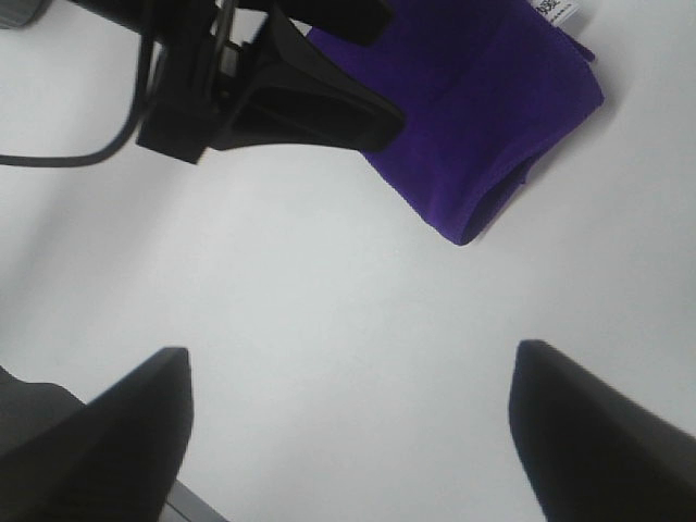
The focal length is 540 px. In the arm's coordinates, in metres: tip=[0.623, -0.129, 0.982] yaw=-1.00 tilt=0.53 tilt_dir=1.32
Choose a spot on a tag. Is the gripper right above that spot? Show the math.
Tag: pixel (557, 15)
Going straight down, the gripper lands at: (481, 295)
Error right in the image: about 0.044 m
Error up in the image: about 0.175 m
Image right, in the arm's axes = (cos(yaw), sin(yaw)) = (cos(-1.00), sin(-1.00)) = (0.540, -0.841)
Image up, in the arm's axes = (-sin(yaw), cos(yaw)) = (0.841, 0.540)
Move = error right * image right + error up * image up = 0.044 * (0.540, -0.841) + 0.175 * (0.841, 0.540) = (0.171, 0.057) m
New position = tip + move = (0.623, -0.129) + (0.171, 0.057) = (0.794, -0.072) m
Distance to move = sqrt(0.171^2 + 0.057^2) = 0.180 m
Lined up (within 0.02 m)? 0.180 >= 0.02, so no
